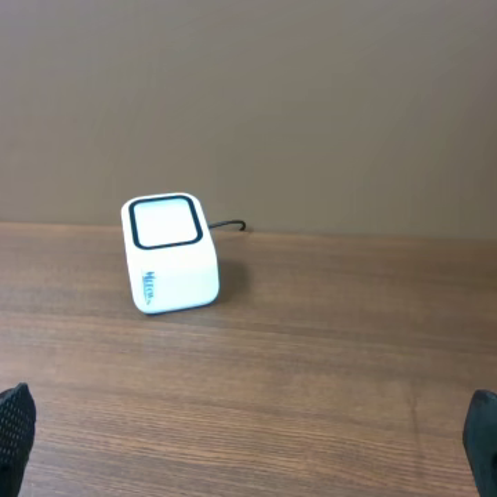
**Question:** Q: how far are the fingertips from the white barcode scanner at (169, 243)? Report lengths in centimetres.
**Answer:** 37.7 centimetres, roughly.

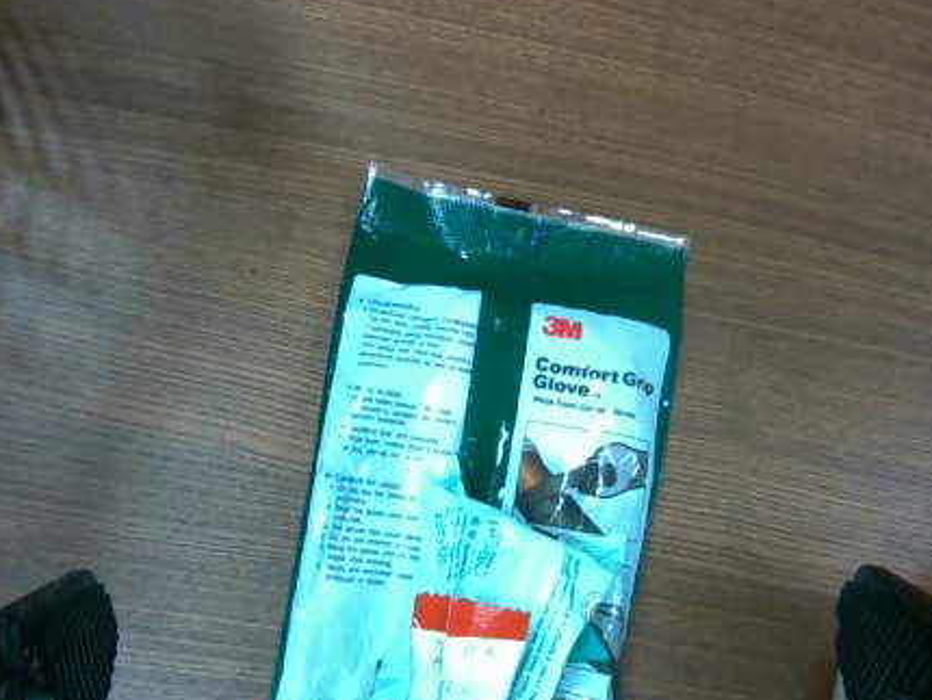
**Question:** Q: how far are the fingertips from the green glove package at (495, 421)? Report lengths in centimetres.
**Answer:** 17.2 centimetres, roughly.

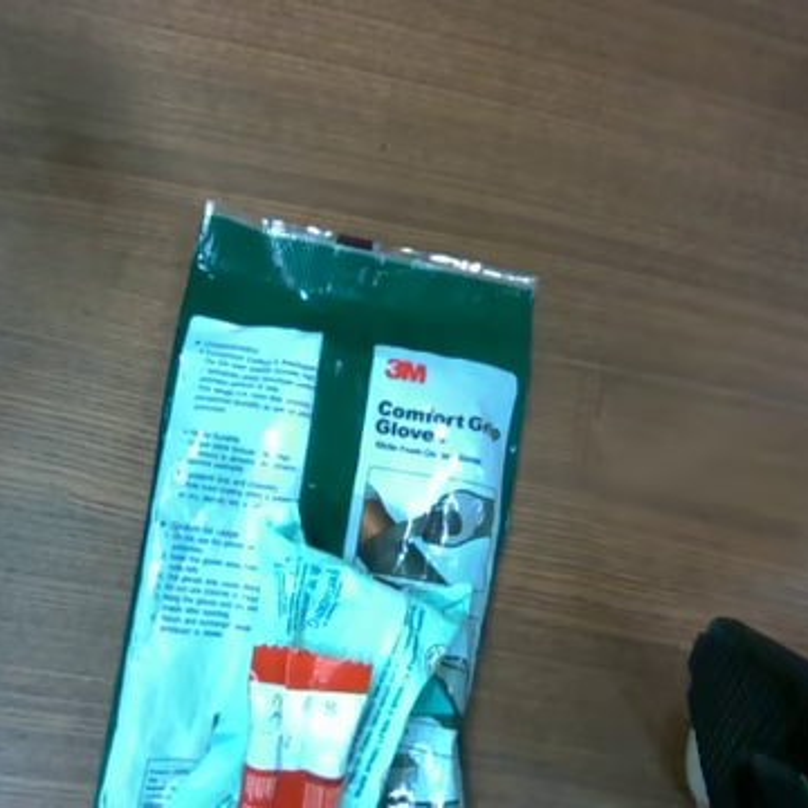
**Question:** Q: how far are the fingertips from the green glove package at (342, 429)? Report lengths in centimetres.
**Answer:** 17.6 centimetres, roughly.

